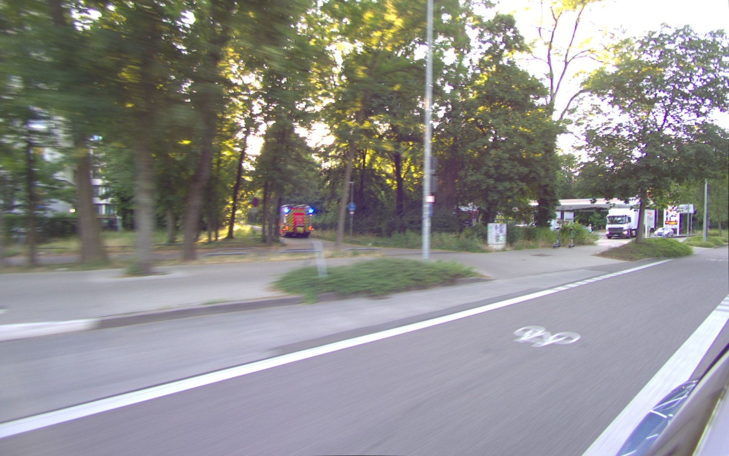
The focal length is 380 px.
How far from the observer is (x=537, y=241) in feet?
75.6

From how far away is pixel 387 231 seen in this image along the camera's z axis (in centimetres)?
2973

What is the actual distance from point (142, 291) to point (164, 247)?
14877mm

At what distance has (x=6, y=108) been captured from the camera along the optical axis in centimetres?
889

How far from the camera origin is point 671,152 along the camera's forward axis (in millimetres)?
17367

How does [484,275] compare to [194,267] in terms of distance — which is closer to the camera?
[194,267]

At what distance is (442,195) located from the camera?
2540cm

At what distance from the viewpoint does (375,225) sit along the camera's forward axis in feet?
105

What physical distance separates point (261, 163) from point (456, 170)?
41.9 ft

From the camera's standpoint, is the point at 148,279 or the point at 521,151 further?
the point at 521,151

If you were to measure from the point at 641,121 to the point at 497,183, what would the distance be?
6631mm

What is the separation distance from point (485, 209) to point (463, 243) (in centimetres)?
555

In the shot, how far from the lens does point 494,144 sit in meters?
24.1

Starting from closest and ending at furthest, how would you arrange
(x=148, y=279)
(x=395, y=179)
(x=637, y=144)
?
1. (x=148, y=279)
2. (x=637, y=144)
3. (x=395, y=179)

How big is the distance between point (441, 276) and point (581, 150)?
52.1 ft

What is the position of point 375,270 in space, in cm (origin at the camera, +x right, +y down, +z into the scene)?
(39, 110, 920)

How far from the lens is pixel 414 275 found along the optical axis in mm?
9553

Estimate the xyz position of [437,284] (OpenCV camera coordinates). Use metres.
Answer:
(2.05, 1.54, 9.95)

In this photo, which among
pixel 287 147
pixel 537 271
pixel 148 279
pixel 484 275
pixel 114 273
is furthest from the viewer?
pixel 287 147

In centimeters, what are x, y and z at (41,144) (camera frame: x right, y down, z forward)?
(-1021, -242, 1209)

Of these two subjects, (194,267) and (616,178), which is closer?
(194,267)

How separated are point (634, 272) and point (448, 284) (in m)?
6.88

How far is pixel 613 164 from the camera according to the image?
20094 millimetres
